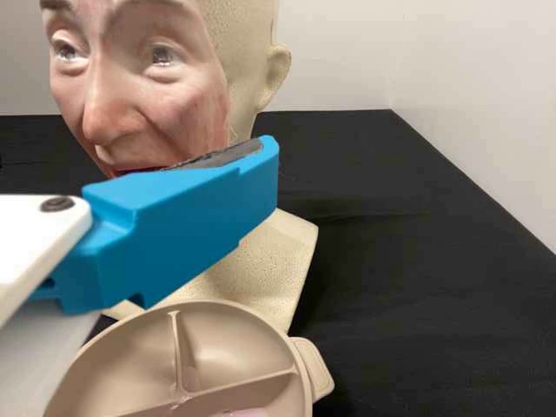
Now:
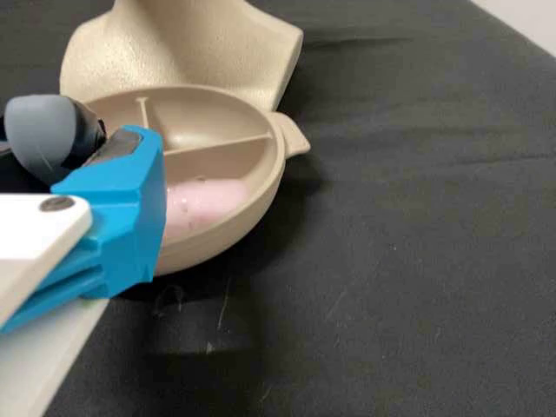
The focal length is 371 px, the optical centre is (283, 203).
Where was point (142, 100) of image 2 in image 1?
[173, 313]
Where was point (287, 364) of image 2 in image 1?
out of view
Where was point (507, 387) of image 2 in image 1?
out of view
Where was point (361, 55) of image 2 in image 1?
[370, 235]
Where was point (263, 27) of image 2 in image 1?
[285, 236]
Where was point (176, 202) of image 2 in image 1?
out of view
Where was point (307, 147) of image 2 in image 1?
[332, 385]
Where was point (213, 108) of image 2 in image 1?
[239, 323]
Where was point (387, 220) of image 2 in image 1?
out of view
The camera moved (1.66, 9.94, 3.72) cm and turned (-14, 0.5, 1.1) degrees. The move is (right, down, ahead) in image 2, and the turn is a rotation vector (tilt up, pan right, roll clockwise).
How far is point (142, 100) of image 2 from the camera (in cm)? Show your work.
In image 1: (173, 313)
Lens distortion: small
Without the rotation = (173, 313) rotated by (14, -0.5, -1.1) degrees = (175, 221)
Disparity in y = 221 - 100 = 121 px
Pixels from centre = 221 - 203 = 18 px
Depth = (focal length · move down - pixels from centre · move ahead) / disparity = (371 · 9.94 - 18 · 3.72) / 121 = (3687.74 - 66.96) / 121 = 3620.78 / 121 = 29.9 cm
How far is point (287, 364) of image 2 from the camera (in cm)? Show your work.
In image 1: out of view, so can't triangulate
Estimated depth ≈ 18.6 cm
